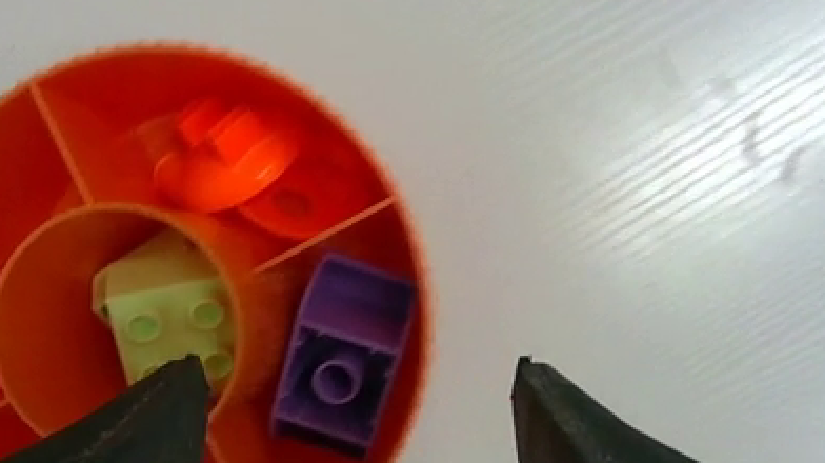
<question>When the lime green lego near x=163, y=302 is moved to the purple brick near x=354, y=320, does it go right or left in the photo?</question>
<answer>right</answer>
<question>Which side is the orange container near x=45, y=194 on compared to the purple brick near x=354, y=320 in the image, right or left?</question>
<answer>left</answer>
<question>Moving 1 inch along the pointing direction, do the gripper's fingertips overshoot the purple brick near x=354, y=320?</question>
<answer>No</answer>
